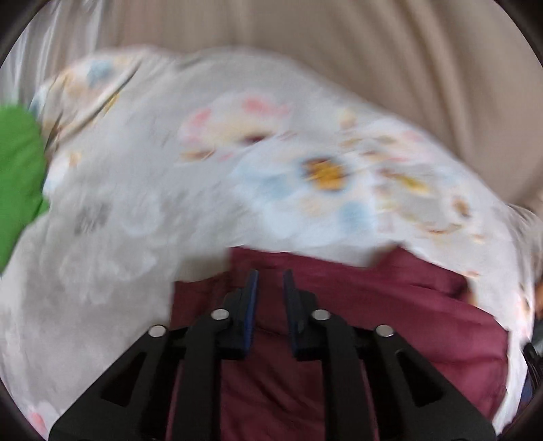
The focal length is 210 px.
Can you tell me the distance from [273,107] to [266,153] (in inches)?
5.09

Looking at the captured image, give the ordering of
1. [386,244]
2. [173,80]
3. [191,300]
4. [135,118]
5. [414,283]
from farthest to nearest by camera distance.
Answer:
[173,80]
[135,118]
[386,244]
[414,283]
[191,300]

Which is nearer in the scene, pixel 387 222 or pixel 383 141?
pixel 387 222

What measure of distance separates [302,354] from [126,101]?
1.745ft

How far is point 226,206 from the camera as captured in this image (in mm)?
258

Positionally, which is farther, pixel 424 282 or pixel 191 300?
pixel 424 282

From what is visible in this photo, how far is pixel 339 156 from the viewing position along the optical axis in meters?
0.326

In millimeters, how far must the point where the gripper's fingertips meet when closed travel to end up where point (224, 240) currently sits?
114

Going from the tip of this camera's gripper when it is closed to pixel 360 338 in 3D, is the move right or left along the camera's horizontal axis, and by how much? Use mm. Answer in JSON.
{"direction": "right", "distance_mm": 35}

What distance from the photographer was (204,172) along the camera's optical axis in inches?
11.24

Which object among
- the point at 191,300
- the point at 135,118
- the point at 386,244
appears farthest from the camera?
the point at 135,118

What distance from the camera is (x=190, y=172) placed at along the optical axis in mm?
282

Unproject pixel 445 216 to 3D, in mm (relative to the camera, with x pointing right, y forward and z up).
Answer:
(331, 295, 11)

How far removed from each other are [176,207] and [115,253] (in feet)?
0.322

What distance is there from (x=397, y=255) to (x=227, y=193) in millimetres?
222

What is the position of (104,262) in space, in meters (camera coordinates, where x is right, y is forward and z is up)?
(-0.193, 0.184, -0.046)

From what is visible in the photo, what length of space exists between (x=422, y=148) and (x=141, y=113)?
61.3 centimetres

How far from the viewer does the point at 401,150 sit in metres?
0.347

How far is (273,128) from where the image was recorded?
34.8 centimetres

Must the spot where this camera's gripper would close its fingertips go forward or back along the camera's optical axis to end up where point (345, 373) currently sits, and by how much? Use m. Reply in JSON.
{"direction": "back", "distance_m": 0.084}

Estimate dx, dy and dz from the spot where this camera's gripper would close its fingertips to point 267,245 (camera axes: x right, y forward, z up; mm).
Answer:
(-4, 106, 9)

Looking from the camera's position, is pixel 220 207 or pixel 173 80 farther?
pixel 173 80

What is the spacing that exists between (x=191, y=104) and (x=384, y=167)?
0.378 meters

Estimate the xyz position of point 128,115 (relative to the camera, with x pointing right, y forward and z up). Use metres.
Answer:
(-0.295, 0.317, 0.220)

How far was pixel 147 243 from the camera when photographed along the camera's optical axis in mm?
210

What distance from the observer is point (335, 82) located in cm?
39.3

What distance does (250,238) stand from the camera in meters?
0.237
